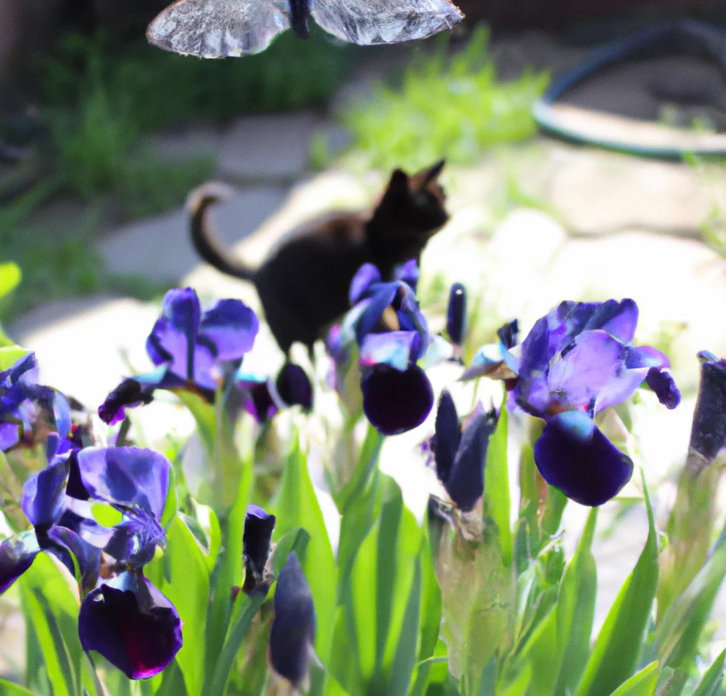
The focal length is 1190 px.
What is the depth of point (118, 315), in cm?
260.5
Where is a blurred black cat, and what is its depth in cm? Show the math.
Location: (328, 254)
Edges: (221, 271), (446, 212)
Span in the image = √((446 − 221)² + (271 − 212)²) = 233 px
Real span ≈ 36.0 cm
Depth = focal length × real span ÷ span in the image = 1190 × 36.0 ÷ 233 = 183.9 cm
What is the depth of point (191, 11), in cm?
99.3
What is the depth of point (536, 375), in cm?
111.7
